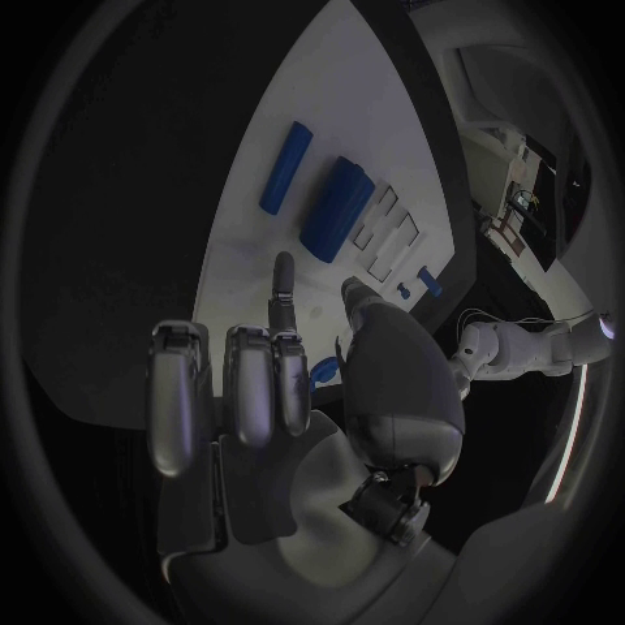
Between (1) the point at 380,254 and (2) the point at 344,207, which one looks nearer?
(2) the point at 344,207

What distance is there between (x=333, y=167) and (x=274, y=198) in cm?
4.6

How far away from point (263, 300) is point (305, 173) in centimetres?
9.8

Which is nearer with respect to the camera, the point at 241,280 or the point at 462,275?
the point at 241,280

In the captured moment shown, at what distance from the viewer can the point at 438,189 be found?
16.6cm

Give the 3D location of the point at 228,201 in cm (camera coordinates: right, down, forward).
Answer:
(-5.5, -6.1, 10.4)

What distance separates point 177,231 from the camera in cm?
10.2

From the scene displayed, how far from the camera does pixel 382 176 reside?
0.438 feet

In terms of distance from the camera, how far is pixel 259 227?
12.5 cm

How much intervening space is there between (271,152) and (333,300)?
0.454 feet

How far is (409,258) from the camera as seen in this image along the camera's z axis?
0.717ft

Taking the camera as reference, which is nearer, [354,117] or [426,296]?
[354,117]

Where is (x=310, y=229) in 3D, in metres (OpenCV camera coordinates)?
(0.001, -0.048, 0.123)

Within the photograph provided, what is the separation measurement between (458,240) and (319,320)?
1.039ft

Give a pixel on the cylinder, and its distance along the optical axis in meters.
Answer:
(337, 205), 0.109 meters

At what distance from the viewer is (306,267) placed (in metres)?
0.17

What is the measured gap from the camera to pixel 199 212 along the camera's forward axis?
0.337ft

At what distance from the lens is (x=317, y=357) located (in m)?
0.29
